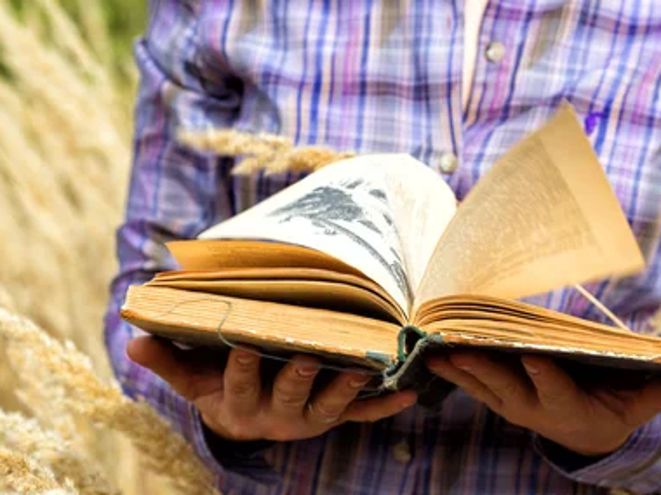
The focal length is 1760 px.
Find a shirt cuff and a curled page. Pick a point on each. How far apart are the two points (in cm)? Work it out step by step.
Shirt cuff: pixel (634, 457), depth ~ 99.5 cm
Curled page: pixel (534, 223), depth ~ 88.7 cm
Gap across the image ~ 14.3 cm
Depth gap = 99.5 - 88.7 = 10.8 cm
Total distance = sqrt(gap across the image**2 + depth gap**2) = sqrt(14.3**2 + 10.8**2) = 17.9 cm
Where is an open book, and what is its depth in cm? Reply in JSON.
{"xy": [414, 268], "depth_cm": 90.4}
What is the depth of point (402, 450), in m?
1.04
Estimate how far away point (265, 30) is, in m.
1.06
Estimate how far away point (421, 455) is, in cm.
104.1
